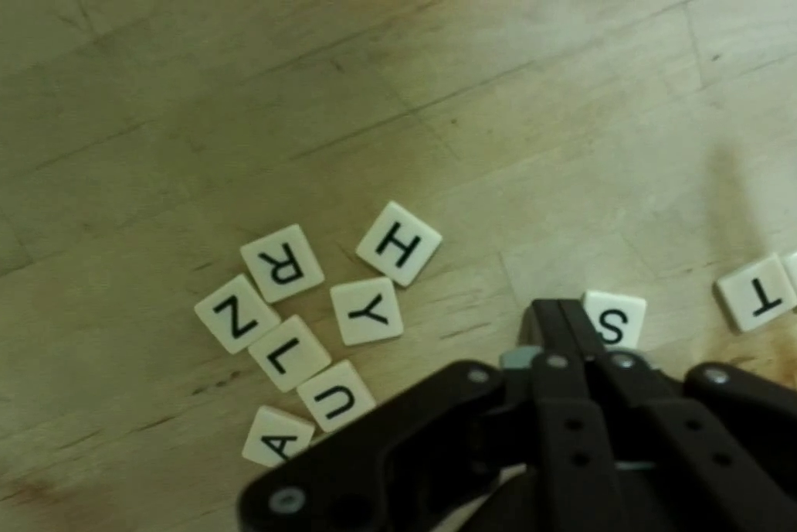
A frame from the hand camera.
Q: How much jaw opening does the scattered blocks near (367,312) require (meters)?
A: The scattered blocks near (367,312): about 0.019 meters.
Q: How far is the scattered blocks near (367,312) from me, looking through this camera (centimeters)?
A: Roughly 16.8 centimeters.
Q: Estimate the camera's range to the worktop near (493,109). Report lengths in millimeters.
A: 158 millimeters or so.
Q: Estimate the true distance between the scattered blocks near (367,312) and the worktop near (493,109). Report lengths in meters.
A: The distance is about 0.069 meters.
